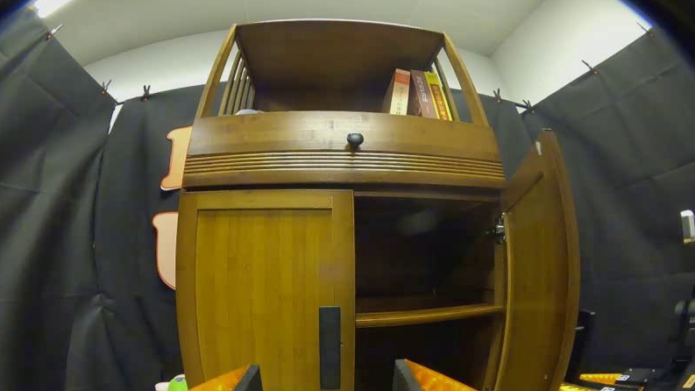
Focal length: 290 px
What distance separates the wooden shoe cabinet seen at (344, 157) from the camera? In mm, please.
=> 456
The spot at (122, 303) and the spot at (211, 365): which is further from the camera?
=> spot at (122, 303)
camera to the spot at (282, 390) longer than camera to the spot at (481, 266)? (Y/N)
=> N
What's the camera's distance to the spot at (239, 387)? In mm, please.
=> 95
